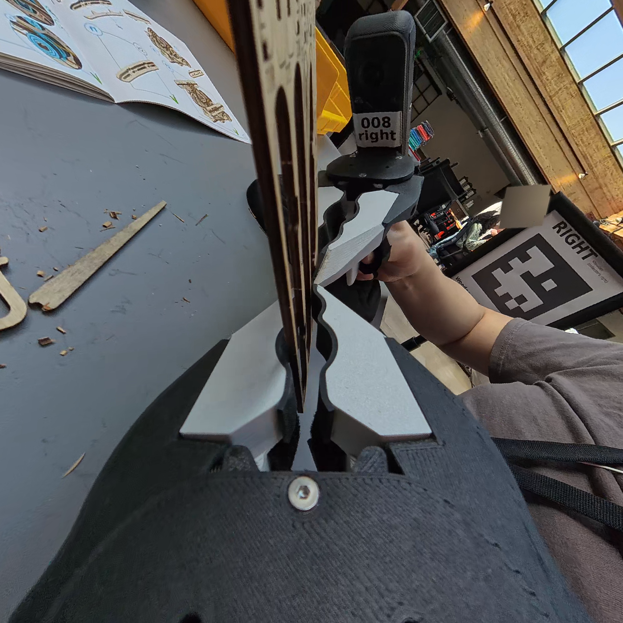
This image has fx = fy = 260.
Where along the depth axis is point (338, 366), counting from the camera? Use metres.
I'd estimate 0.083 metres.

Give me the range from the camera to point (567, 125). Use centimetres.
Roughly 495.1 centimetres from the viewpoint.

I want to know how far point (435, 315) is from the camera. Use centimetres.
It's 37.5 centimetres away.

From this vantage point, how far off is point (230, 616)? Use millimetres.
37 millimetres or so.

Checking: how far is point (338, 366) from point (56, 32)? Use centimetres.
roughly 26.4 centimetres

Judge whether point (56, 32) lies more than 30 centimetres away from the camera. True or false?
false

